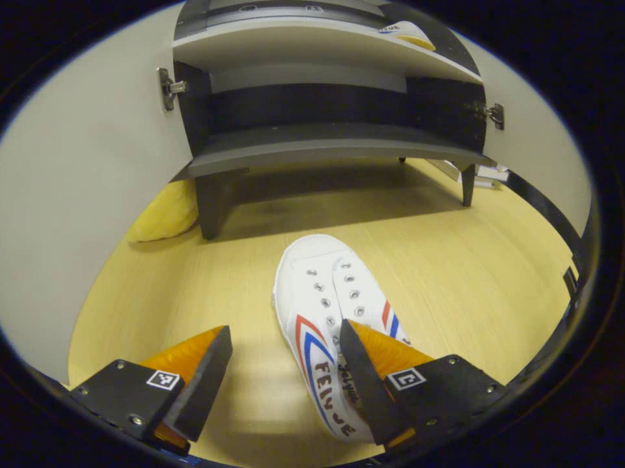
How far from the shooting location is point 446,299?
0.194 metres

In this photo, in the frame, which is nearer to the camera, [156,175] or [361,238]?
[156,175]

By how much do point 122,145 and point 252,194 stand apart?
0.302m

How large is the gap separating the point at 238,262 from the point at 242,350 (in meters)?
0.130

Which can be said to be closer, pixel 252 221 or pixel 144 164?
pixel 144 164

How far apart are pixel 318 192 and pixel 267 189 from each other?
10.2 centimetres

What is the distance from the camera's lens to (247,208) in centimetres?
34.8

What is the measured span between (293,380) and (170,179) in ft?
0.785

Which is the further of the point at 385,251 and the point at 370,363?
the point at 385,251

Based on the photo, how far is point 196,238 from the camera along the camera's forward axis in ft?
0.954

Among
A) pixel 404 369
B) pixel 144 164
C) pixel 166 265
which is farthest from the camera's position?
pixel 166 265

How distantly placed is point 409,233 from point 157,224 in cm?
39.0

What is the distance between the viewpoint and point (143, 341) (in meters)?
0.151

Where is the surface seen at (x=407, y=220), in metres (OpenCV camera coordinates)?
(0.152, -0.025, 0.308)

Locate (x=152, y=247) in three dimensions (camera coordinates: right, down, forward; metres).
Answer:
(-0.273, 0.026, 0.279)

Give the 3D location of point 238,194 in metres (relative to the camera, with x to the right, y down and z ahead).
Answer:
(-0.146, -0.092, 0.391)

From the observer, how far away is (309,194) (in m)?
0.378

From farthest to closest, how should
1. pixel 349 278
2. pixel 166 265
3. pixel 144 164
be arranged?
pixel 166 265
pixel 349 278
pixel 144 164

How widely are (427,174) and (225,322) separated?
54.5 centimetres

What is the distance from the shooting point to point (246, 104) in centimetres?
34.2

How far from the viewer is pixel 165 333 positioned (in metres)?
0.166

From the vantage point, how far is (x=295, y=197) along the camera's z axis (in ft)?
1.215

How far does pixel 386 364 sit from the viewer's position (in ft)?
0.273
